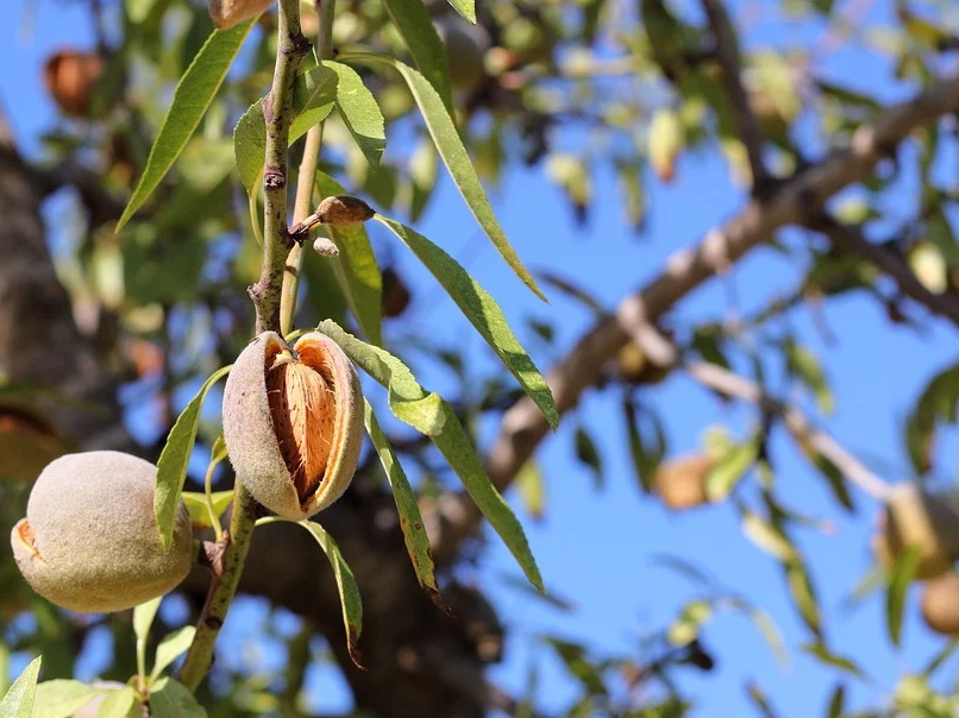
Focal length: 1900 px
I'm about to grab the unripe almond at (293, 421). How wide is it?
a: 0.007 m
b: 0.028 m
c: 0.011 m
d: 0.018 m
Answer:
b
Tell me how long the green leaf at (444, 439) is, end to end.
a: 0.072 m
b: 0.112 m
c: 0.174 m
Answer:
a
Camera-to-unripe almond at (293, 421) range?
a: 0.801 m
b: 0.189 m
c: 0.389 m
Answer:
c
